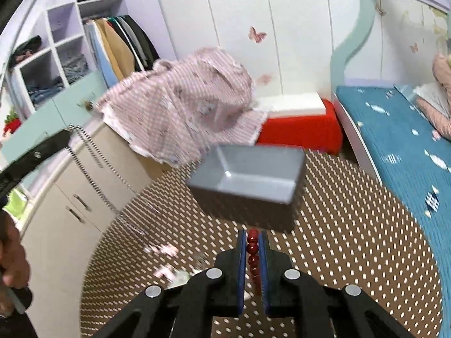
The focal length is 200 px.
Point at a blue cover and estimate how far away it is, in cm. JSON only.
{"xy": [413, 163], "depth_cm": 62.0}
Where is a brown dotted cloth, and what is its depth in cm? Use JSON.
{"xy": [356, 235], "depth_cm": 22.4}
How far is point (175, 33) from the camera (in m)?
1.037
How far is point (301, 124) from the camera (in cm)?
116.7
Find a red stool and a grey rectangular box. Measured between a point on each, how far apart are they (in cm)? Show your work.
Red stool: at (319, 132), depth ≈ 119.1 cm
Grey rectangular box: at (250, 186), depth ≈ 32.1 cm
Difference across the image ≈ 56.6 cm
Depth difference = 119.1 - 32.1 = 87.0 cm
Straight-line distance = √(difference across the image² + depth difference²) = √(56.6² + 87.0²) = 103.8 cm
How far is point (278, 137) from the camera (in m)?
1.261
